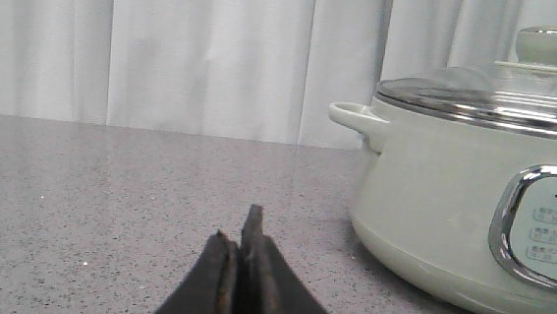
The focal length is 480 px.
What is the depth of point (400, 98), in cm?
34.4
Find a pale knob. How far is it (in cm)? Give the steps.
Location: (539, 44)
Edge pixels: (536, 27), (536, 64)
Span in the image = 64 - 27 = 37 px
Physical span ~ 2.7 cm
Depth = focal length * physical span / span in the image = 480 * 2.7 / 37 = 35.0 cm
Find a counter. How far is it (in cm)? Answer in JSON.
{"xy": [78, 230], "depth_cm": 40.5}
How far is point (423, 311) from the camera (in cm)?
32.8
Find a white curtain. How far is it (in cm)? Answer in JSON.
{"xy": [176, 32], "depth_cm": 74.6}
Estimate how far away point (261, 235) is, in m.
0.122
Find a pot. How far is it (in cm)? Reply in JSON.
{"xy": [466, 212], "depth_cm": 30.0}
